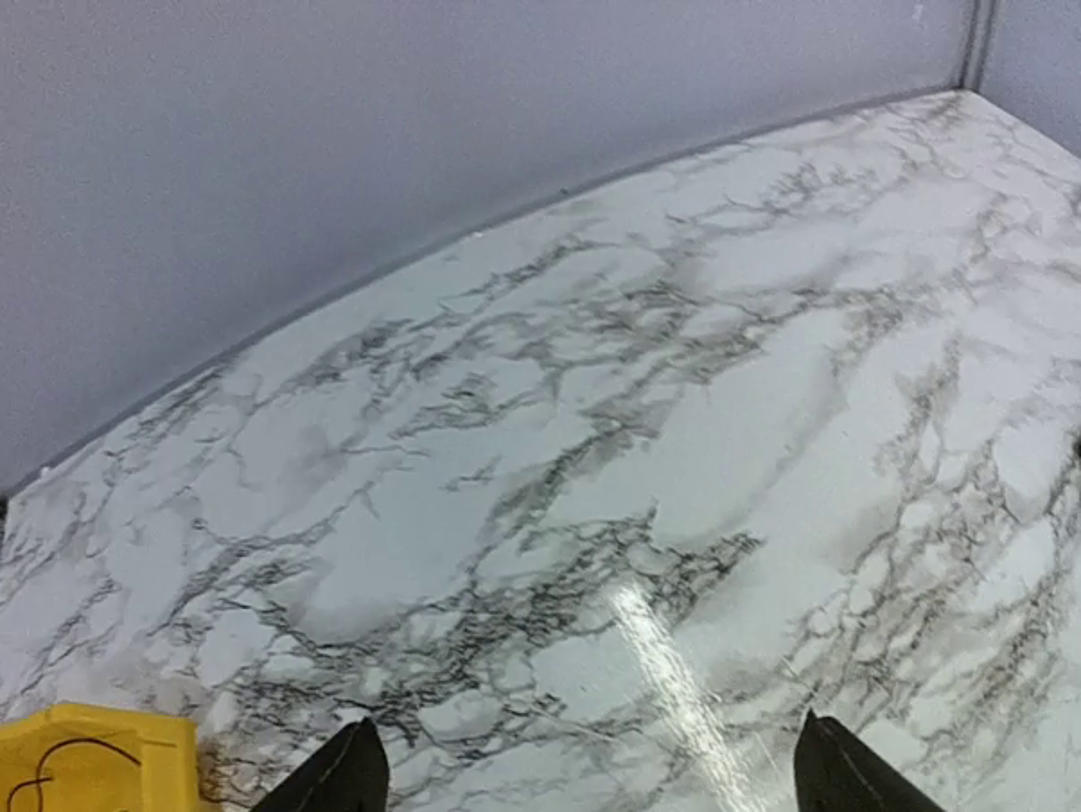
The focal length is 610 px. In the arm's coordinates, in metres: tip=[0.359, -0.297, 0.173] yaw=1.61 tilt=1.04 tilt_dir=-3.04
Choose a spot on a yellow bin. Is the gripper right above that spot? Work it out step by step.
Yellow bin: pixel (105, 776)
Going straight down, the gripper lands at: (637, 789)
Offset right in the image ≈ -0.296 m
Offset up in the image ≈ -0.030 m (measured in the arm's xy plane; from this camera angle, the point appears above the landing spot)
Image right, in the arm's axes = (cos(yaw), sin(yaw)) = (cos(1.61), sin(1.61)) = (-0.039, 0.999)
Image up, in the arm's axes = (-sin(yaw), cos(yaw)) = (-0.999, -0.039)
Move = offset right × image right + offset up × image up = -0.296 × (-0.039, 0.999) + (-0.030) × (-0.999, -0.039) = (0.042, -0.295) m
Goal = tip + move = (0.359, -0.297) + (0.042, -0.295) = (0.401, -0.592) m
Distance to move = √(0.042² + (-0.295)²) = 0.298 m
Lined up (within 0.02 m)? 0.298 ≥ 0.02, so no
